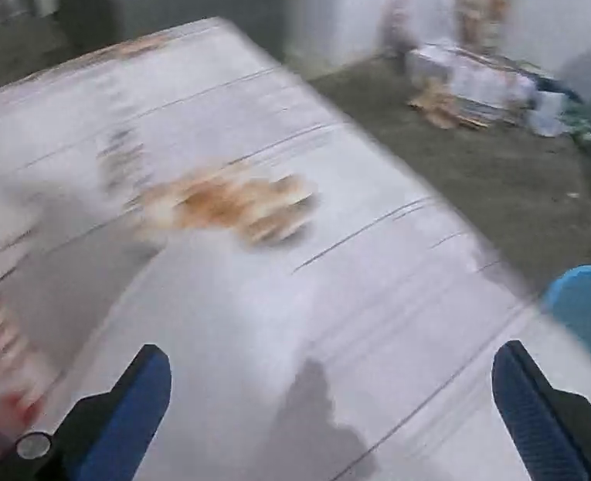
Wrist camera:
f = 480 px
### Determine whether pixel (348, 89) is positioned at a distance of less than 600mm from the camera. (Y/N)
N

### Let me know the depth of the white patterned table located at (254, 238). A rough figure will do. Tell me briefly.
About 275mm.

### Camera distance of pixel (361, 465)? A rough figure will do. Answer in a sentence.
That's 188mm.

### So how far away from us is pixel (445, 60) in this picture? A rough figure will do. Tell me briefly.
Around 1254mm.

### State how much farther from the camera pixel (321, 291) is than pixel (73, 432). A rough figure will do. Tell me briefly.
177mm.

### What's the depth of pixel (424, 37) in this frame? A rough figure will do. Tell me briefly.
Maybe 1356mm.

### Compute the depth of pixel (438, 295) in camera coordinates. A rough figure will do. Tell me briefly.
252mm from the camera.

